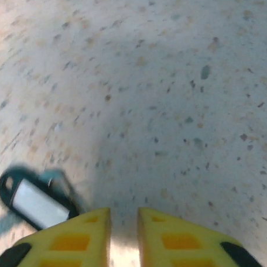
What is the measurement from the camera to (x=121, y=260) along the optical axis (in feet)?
0.34

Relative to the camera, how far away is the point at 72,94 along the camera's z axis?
10.3cm

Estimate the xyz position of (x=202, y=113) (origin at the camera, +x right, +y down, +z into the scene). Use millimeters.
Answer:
(28, -8, 93)

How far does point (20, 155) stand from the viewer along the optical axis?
11.0 centimetres

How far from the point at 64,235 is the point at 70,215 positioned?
3.4 cm

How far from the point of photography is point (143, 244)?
74 millimetres

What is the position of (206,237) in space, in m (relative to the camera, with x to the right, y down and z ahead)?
(0.021, 0.030, 0.067)

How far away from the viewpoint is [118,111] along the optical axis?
0.327 ft

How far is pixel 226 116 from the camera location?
0.09 meters

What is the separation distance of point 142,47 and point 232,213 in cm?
7.7

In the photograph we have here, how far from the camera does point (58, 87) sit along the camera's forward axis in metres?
0.10

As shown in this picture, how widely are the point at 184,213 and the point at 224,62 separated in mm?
63

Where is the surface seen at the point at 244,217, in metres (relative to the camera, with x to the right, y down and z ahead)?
(0.044, 0.033, 0.093)

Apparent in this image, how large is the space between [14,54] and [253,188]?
12.1cm

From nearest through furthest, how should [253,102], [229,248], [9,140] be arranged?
[229,248] < [253,102] < [9,140]

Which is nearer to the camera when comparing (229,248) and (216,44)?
(229,248)

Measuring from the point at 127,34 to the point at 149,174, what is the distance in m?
0.06

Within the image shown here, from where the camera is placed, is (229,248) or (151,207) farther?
(151,207)

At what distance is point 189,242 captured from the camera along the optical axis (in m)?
0.07

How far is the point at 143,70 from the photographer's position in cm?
9.7

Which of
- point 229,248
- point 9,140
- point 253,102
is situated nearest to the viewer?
point 229,248

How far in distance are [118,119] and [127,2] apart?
0.163 feet
